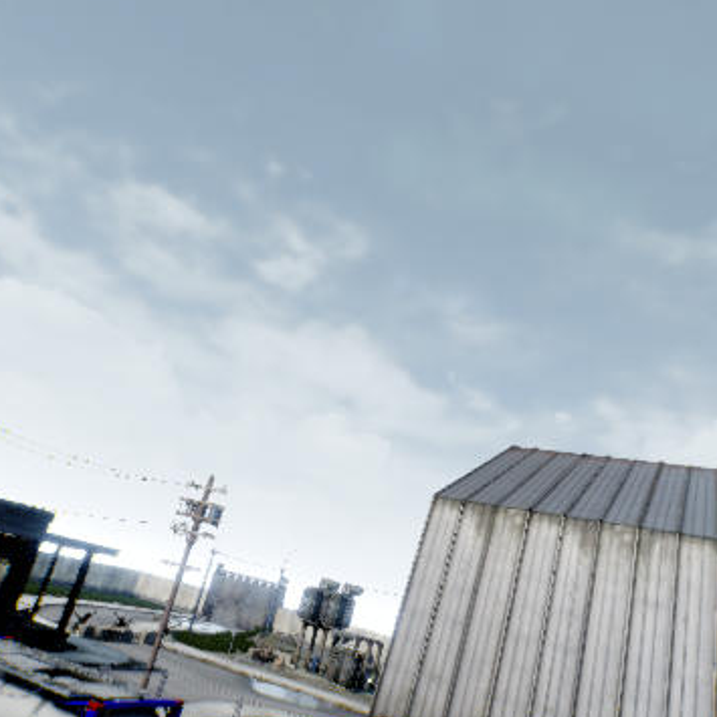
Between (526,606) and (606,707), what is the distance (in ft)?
14.2

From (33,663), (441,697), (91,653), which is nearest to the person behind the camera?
(33,663)

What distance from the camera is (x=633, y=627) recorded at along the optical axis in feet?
75.0

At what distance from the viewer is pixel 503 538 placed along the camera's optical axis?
26.7 m

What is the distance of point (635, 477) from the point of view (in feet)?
107

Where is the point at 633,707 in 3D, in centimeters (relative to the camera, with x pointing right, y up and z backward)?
(937, -1189, -2136)

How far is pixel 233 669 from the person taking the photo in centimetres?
4717

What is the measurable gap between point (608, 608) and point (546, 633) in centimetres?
249

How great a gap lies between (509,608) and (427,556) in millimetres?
4186

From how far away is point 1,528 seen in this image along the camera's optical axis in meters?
32.7

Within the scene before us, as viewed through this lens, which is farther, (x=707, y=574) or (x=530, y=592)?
(x=530, y=592)

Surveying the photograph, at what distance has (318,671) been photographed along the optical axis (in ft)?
179

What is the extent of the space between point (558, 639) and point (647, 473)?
1354 cm

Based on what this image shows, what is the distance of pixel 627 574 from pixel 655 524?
8.70 ft

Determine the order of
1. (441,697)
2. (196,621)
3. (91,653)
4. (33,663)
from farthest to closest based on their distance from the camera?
(196,621), (91,653), (441,697), (33,663)

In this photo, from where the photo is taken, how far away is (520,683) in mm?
23161

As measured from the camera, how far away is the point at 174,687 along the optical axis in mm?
36083

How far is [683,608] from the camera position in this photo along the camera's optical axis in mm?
22578

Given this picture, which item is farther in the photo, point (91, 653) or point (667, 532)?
point (91, 653)

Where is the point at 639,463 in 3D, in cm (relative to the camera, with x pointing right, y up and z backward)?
(1615, -611, -3599)

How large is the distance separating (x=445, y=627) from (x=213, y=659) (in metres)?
29.9

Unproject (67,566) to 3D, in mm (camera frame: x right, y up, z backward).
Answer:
(-35023, -25588, -81001)

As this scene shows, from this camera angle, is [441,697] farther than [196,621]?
No
